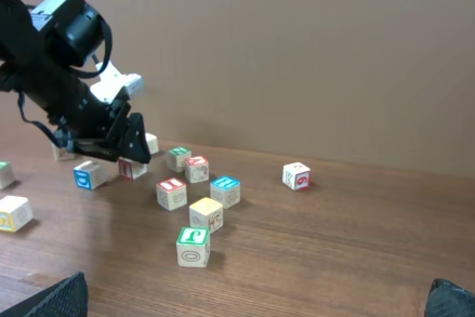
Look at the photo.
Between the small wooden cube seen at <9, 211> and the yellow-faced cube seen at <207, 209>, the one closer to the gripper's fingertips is the yellow-faced cube.
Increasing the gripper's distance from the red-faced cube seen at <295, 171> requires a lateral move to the left.
